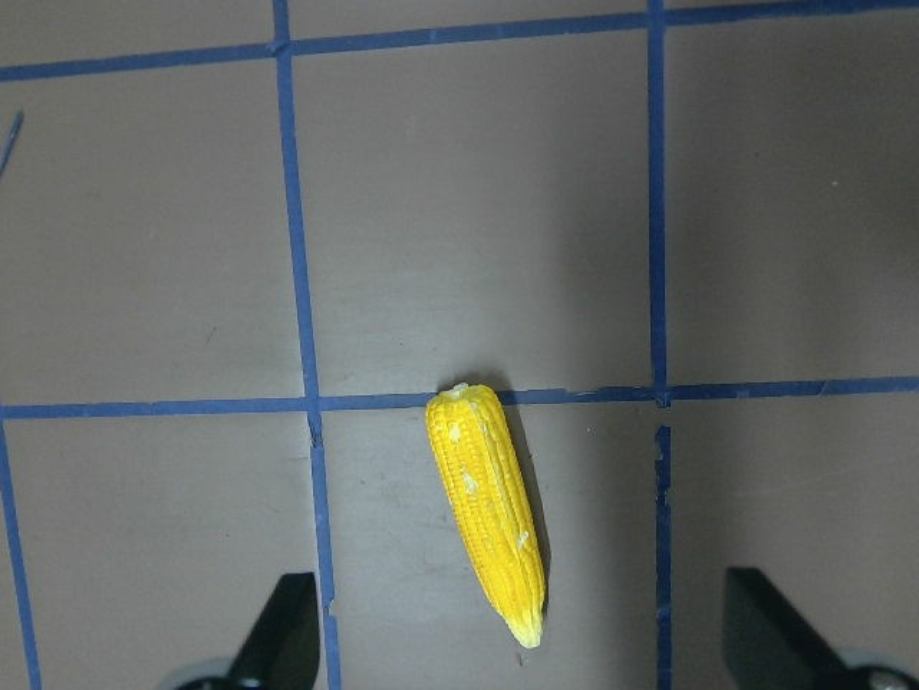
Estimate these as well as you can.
**Question:** I want to know the distance between the gripper fingertips and the corn near 488,511. Use millimeters. A rough figure will do.
**Answer:** approx. 254 millimetres

